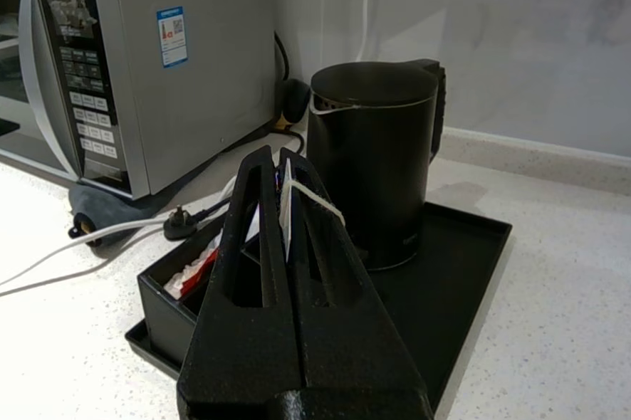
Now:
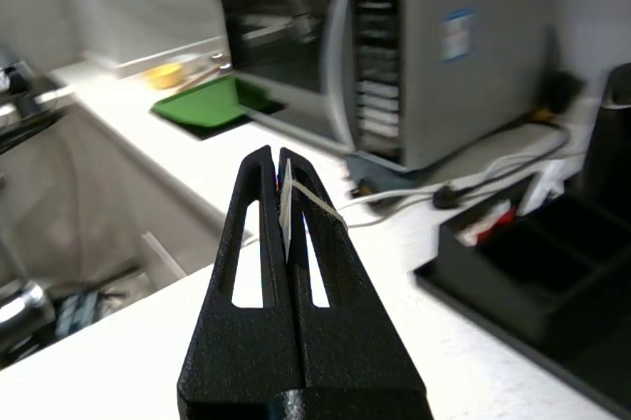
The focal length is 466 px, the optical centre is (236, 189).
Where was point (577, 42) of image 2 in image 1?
[302, 51]
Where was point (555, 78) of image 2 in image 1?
[288, 87]
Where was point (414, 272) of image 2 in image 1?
[127, 336]
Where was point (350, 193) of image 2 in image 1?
[70, 233]
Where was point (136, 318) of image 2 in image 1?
out of view
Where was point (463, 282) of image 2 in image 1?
[178, 345]
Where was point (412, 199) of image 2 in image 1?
[142, 232]
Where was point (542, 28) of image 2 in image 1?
[269, 36]
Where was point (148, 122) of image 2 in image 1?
out of view
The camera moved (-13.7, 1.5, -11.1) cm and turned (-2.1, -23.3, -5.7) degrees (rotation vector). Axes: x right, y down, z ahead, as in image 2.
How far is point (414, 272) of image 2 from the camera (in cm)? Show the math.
Same point in image 1: (127, 336)
Lens distortion: small
Without the rotation = (127, 336) rotated by (2.1, 23.3, 5.7) degrees = (306, 313)
Shift in x = 306 − 414 = -108 px
Pixels from centre = 306 − 236 = 70 px
Depth = (focal length × move right − pixels from centre × move ahead) / shift = (466 × (-13.7) − 70 × (-11.1)) / (-108) = (-6384.2 − (-777)) / (-108) = -5607.2 / (-108) = 51.9 cm
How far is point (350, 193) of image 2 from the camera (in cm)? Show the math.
Same point in image 1: (70, 233)
Lens distortion: small
Without the rotation = (70, 233) rotated by (2.1, 23.3, 5.7) degrees = (263, 207)
Shift in x = 263 − 350 = -87 px
Pixels from centre = 263 − 236 = 27 px
Depth = (focal length × move right − pixels from centre × move ahead) / shift = (466 × (-13.7) − 27 × (-11.1)) / (-87) = (-6384.2 − (-299.7)) / (-87) = -6084.5 / (-87) = 69.9 cm
